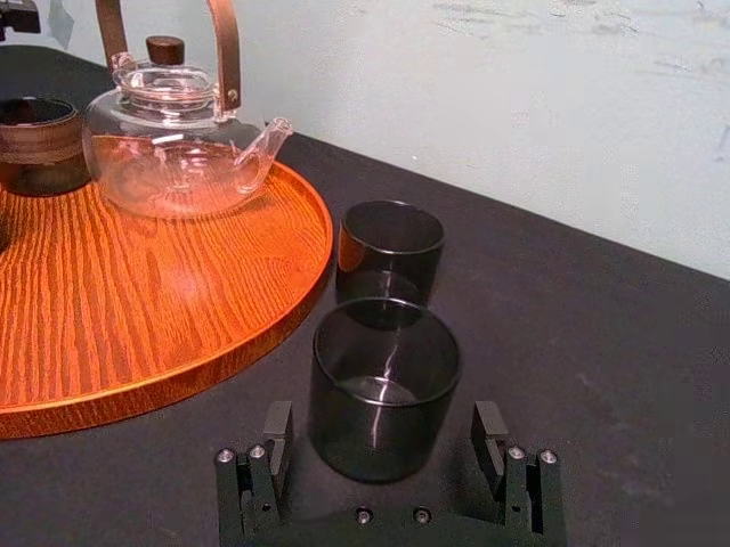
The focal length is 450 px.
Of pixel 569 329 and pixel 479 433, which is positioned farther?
pixel 569 329

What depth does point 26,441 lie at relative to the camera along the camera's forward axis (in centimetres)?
20.2

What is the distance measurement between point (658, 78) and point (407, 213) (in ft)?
0.813

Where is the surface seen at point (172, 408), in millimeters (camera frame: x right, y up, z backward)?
(-98, -64, -224)

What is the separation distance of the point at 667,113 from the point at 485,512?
35.5cm

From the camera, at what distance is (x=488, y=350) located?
283mm

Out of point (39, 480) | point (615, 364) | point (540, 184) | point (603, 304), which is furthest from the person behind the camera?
point (540, 184)

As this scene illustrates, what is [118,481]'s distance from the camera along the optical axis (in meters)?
0.192

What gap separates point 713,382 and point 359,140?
0.407m

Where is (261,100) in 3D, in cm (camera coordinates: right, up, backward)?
(-13.7, 23.2, -57.7)

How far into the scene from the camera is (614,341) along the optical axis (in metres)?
0.304

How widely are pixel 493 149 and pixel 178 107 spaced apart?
29.6 cm

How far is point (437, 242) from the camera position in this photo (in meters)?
0.284

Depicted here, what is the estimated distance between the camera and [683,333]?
0.320 metres

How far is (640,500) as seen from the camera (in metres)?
0.211

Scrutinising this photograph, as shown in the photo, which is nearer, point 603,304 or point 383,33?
point 603,304

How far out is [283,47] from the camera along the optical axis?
1.723 feet
